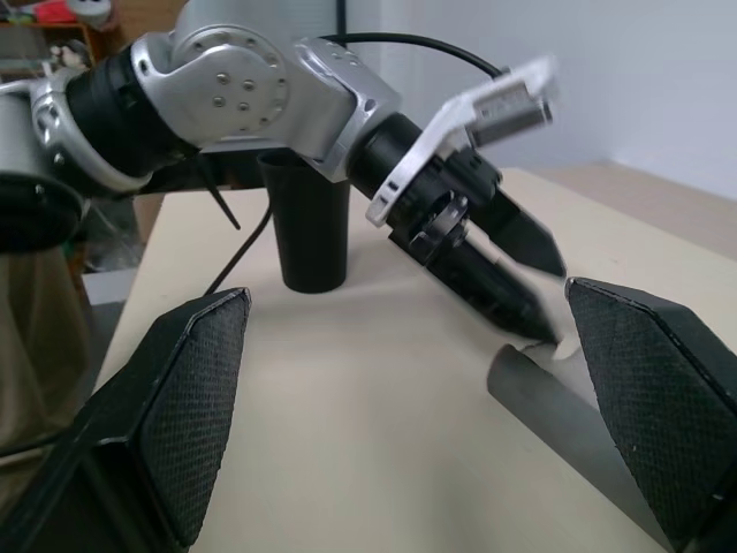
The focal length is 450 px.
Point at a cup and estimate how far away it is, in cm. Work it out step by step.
Pixel: (304, 219)
Edges: (275, 226), (348, 211)
Apparent span = sqrt((348 - 275)^2 + (226 - 211)^2) = 75 px
Physical span ≈ 6.1 cm
Distance from the camera = focal length * physical span / apparent span = 450 * 6.1 / 75 = 36.6 cm
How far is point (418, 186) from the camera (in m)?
0.225
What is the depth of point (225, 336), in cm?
8.6
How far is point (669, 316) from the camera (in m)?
0.072
